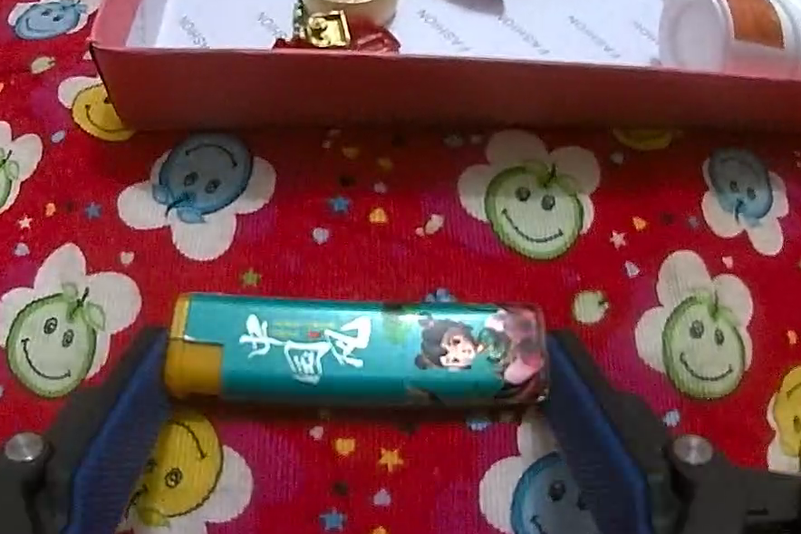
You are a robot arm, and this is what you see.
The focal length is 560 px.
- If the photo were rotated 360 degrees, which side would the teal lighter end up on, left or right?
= left
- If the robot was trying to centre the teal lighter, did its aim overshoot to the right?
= yes
